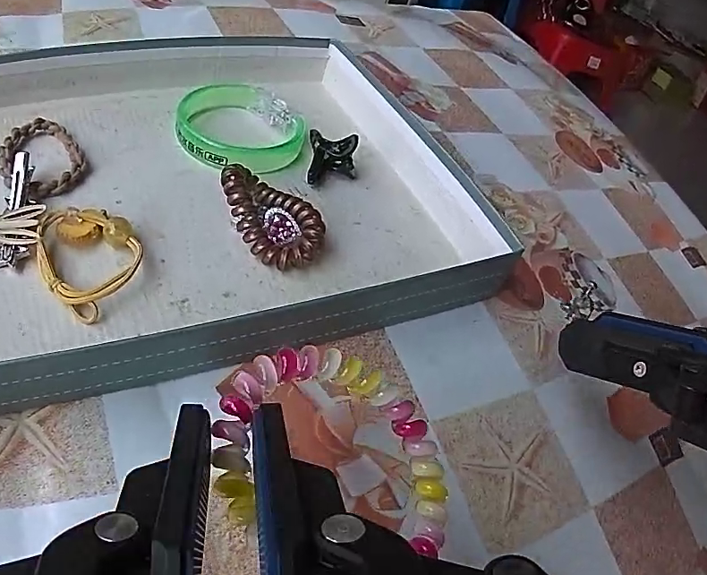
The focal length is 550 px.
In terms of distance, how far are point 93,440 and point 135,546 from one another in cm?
12.0

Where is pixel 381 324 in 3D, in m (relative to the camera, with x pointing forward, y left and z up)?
(0.249, -0.013, -0.017)

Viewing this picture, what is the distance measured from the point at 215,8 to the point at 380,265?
0.313 metres

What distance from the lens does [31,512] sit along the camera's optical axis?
15.1cm

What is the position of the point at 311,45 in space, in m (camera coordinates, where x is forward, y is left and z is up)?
(0.359, 0.023, 0.168)

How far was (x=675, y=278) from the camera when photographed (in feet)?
1.214

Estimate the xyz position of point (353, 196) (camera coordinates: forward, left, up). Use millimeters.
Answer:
(302, 0, 50)

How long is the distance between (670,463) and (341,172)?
0.247 metres

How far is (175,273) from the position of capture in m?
0.231

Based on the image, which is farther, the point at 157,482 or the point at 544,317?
the point at 544,317

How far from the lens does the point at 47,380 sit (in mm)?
163

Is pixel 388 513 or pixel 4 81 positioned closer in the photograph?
pixel 388 513

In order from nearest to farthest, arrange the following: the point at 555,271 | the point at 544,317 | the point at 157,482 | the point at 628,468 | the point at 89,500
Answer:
the point at 157,482, the point at 89,500, the point at 628,468, the point at 544,317, the point at 555,271

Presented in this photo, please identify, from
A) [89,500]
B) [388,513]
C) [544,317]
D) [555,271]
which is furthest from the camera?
[555,271]

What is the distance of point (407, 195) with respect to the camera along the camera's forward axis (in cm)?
32.0

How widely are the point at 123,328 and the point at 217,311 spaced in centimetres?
4.0

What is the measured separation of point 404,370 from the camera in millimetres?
242

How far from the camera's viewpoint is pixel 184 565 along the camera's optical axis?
0.072 metres

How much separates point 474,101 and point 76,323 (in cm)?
36.7

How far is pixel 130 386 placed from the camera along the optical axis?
190mm

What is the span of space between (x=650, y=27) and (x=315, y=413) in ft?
10.641

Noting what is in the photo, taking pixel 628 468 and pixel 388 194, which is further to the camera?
pixel 388 194

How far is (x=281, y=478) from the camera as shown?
9.3 centimetres
